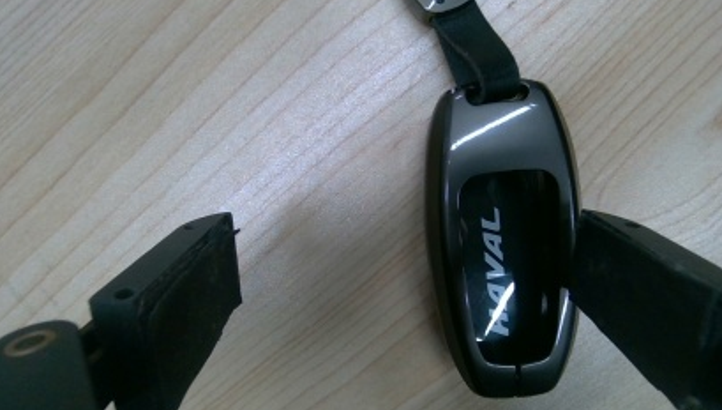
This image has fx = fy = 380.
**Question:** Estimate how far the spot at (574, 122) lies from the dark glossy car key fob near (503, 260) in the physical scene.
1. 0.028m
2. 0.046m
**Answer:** 2.

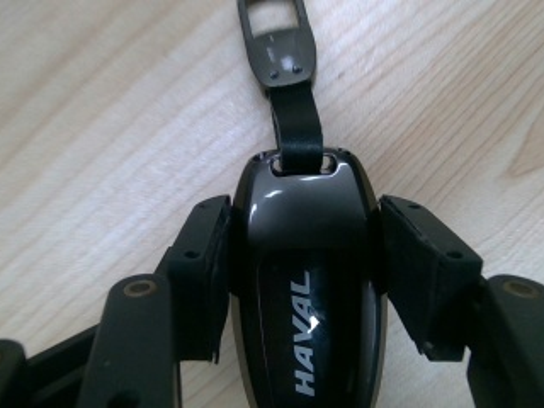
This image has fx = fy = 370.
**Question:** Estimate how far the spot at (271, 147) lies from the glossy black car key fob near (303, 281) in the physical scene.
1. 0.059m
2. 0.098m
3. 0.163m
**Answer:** 1.

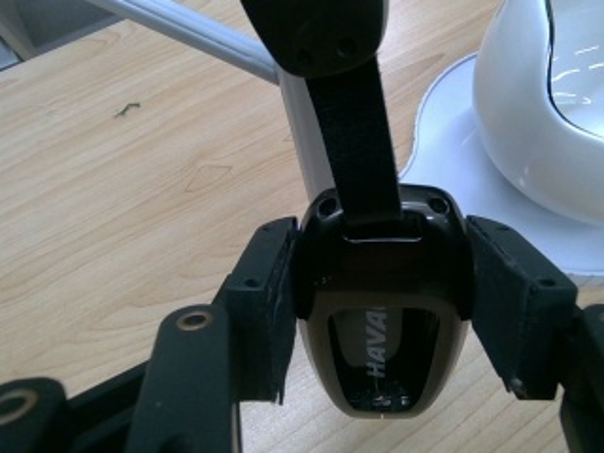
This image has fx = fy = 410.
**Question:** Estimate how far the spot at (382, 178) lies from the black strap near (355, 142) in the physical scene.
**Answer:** 0.009m

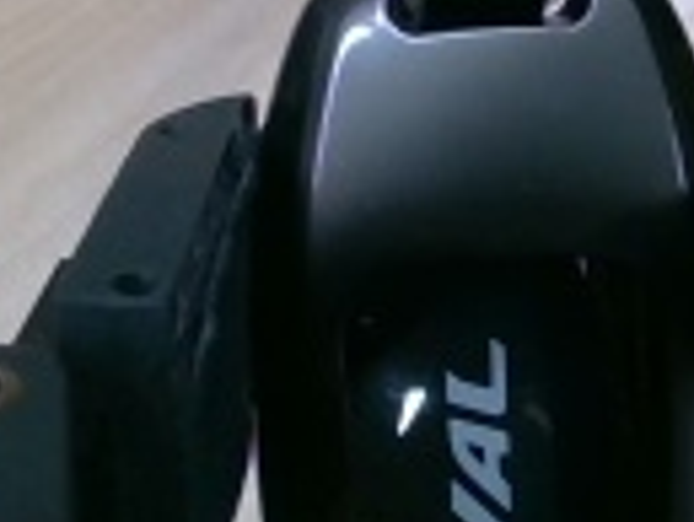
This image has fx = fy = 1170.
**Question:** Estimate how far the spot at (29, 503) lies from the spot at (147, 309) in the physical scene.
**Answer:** 0.015m

